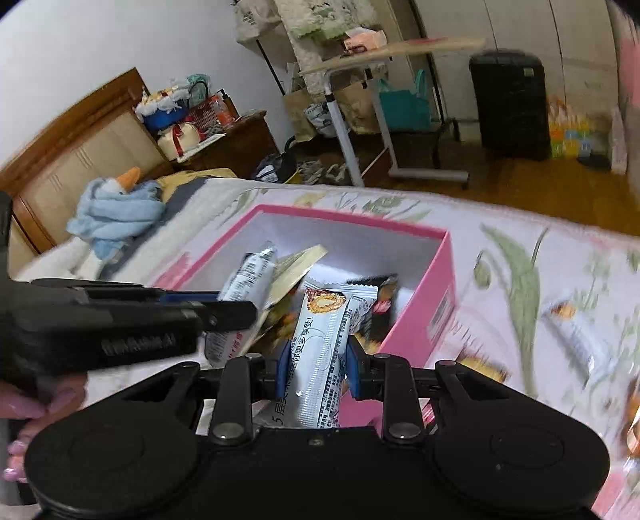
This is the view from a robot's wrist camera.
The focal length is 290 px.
How far does the spot at (x=325, y=205) lie from the point of view of this shot? about 57.9 centimetres
Which one is less deep in the scene, the blue cloth at (x=116, y=216) or the box at (x=418, y=326)? the box
How far from the box at (x=418, y=326) is the spot at (x=224, y=117)? about 132.7 centimetres
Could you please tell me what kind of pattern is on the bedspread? A floral and leafy print
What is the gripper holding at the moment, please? A wrapped snack bar
Can you measure the spot at (x=325, y=205) to the blue cloth at (x=116, y=216)? about 72.9 centimetres
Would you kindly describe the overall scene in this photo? A black gripper is working over a bed with a light, leafy-patterned cover, where a pink box holds several wrapped snacks. More wrapped items lie on the bed to the right. Behind it are a wooden headboard, a cluttered bedside cabinet, a small table and a black suitcase on a wooden floor.
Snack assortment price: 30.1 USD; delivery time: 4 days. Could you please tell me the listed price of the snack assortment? The snack assortment is listed at 30.1 USD.
